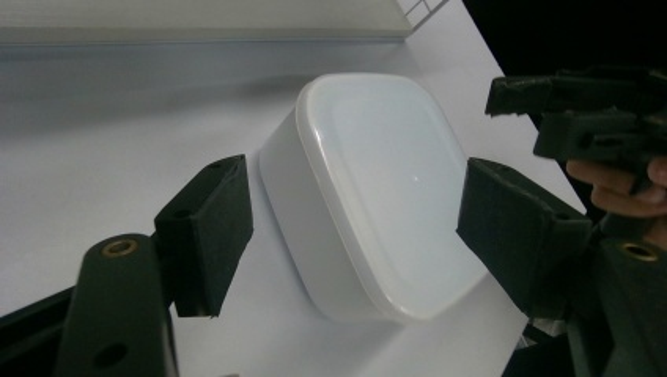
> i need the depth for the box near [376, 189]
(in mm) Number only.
158
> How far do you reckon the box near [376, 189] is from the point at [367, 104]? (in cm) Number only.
4.6
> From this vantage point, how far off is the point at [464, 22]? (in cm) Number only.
50.3
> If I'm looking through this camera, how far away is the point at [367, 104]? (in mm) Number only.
174
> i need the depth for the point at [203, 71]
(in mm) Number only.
201
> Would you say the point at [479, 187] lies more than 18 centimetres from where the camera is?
no
